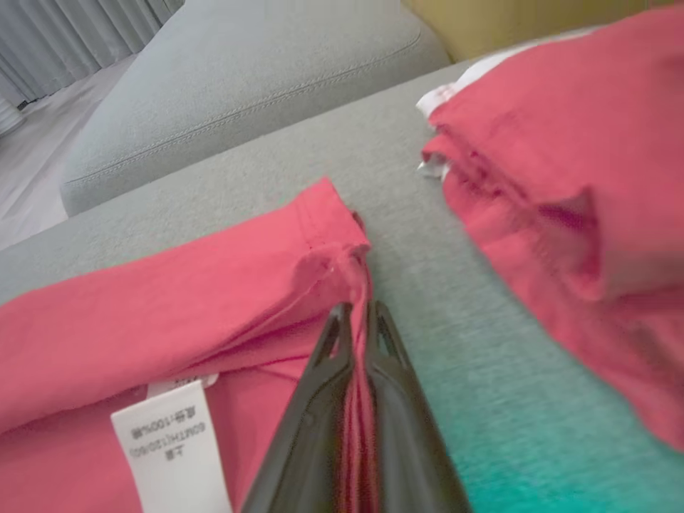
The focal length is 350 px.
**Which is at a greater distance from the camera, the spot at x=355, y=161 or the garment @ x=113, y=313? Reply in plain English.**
The more distant is the spot at x=355, y=161.

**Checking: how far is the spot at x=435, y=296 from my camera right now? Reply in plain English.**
The camera is 0.117 metres from the spot at x=435, y=296.

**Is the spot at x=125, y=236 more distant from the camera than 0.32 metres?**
no

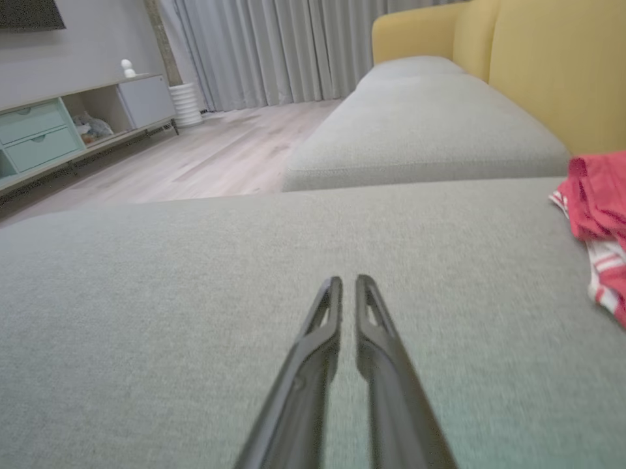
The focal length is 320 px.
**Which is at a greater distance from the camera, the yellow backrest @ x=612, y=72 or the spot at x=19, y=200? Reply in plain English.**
The more distant is the spot at x=19, y=200.

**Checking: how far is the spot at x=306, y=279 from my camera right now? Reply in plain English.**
The camera is 0.237 metres from the spot at x=306, y=279.

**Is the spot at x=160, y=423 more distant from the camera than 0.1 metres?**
yes

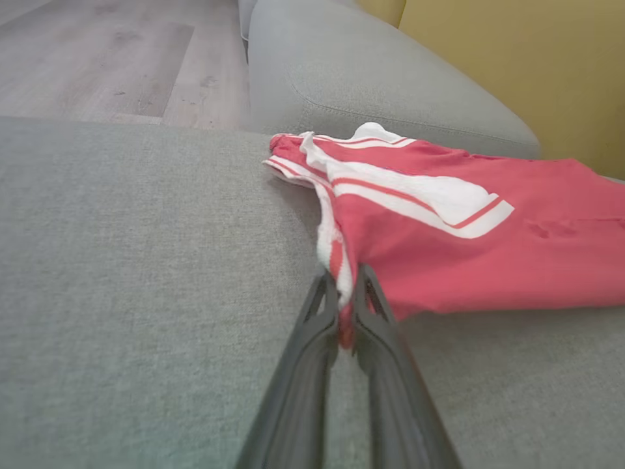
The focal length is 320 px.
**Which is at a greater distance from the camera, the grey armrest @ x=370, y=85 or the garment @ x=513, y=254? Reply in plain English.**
The more distant is the grey armrest.

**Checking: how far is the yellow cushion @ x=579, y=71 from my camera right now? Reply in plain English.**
The camera is 0.593 metres from the yellow cushion @ x=579, y=71.

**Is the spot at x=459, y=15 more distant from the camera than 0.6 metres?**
yes

